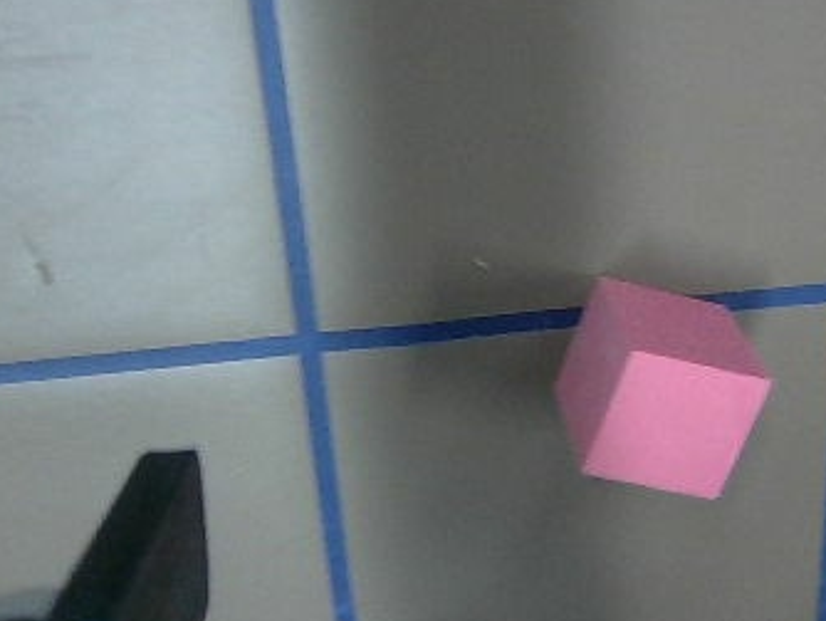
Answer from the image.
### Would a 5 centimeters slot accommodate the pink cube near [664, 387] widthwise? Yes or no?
No.

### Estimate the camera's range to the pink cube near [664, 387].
44.3 centimeters.

